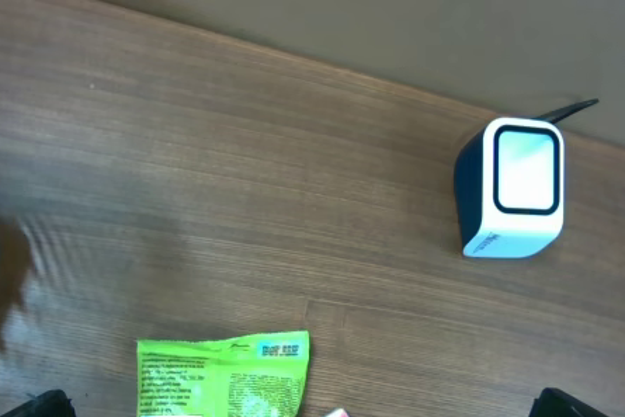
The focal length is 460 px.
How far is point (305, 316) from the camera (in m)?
0.423
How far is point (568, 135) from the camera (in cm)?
56.3
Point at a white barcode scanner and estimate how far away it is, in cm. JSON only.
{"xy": [509, 166], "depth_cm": 42.8}
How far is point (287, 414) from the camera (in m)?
0.366
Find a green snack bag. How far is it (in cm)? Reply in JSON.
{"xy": [222, 386], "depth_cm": 36.3}
